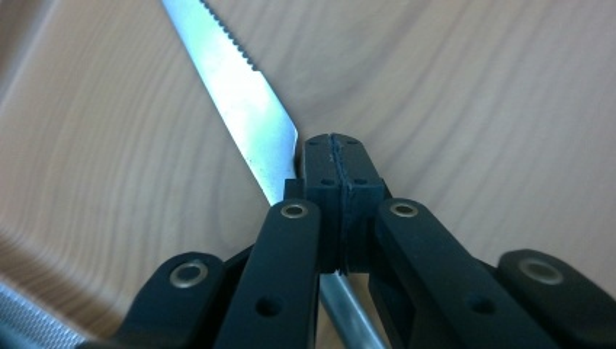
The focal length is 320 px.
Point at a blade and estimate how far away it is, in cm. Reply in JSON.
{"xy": [234, 95], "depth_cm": 11.2}
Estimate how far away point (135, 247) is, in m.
0.116
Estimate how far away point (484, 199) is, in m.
0.101
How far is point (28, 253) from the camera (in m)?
0.120
